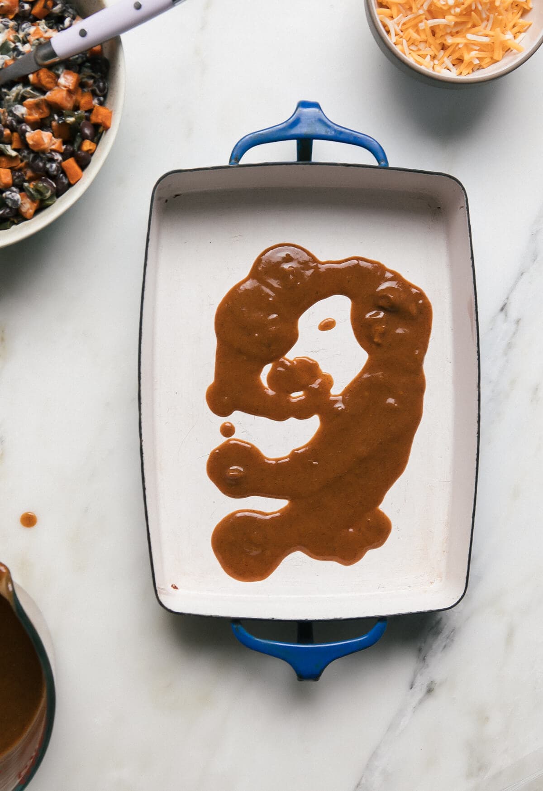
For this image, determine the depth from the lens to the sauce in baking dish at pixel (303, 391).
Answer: About 30.2 inches.
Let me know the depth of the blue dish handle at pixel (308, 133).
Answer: About 28.9 inches.
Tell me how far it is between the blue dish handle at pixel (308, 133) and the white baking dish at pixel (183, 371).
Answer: About 8.0 inches.
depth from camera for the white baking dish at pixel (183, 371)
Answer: About 30.1 inches.
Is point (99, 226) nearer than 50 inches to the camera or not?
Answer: Yes.
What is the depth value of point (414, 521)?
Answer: About 30.2 inches.
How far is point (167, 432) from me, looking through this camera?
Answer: About 30.0 inches.
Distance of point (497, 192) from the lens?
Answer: About 30.9 inches.
